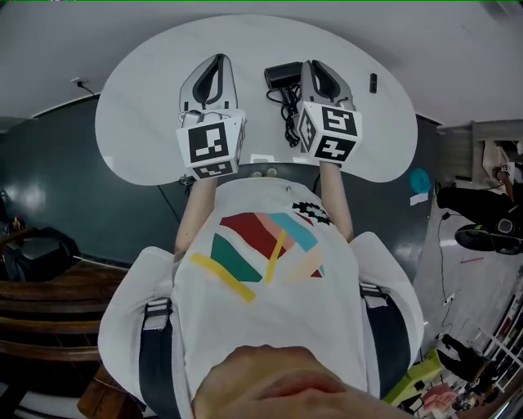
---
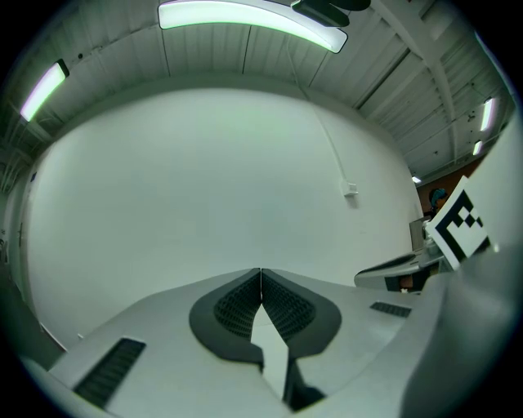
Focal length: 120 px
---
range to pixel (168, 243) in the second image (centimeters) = 39.1
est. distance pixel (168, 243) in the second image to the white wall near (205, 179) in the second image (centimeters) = 29.3
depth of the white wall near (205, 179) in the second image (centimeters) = 48.7
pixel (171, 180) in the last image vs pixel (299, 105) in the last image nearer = pixel (171, 180) in the last image
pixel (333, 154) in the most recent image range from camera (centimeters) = 71.6
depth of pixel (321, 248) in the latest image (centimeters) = 52.3
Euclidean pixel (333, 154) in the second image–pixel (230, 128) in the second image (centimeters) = 66.3
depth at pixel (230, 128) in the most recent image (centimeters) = 58.9
